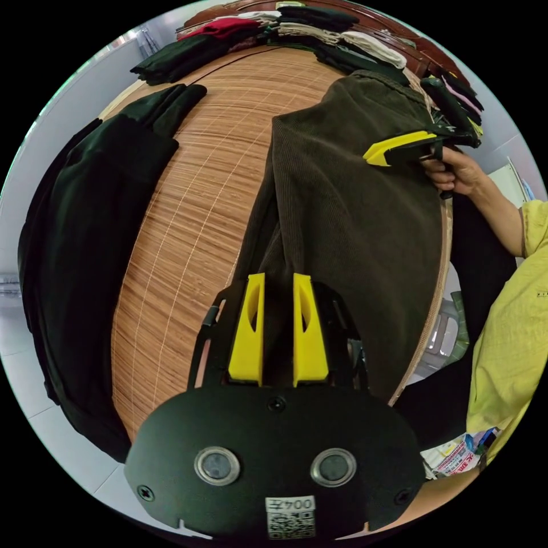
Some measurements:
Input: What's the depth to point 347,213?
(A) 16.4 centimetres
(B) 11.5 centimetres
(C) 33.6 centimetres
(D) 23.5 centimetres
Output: D
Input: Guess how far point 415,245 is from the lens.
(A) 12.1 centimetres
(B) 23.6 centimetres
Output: B
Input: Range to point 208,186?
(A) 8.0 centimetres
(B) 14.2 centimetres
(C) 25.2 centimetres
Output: C
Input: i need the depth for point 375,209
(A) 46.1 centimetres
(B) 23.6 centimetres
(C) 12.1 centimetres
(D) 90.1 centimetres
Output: B
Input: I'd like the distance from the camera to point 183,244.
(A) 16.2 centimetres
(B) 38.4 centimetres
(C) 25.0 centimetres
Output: C
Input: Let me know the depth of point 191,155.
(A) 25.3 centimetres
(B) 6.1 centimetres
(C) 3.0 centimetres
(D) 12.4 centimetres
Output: A
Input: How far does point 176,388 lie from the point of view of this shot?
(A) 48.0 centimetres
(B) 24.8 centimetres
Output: B
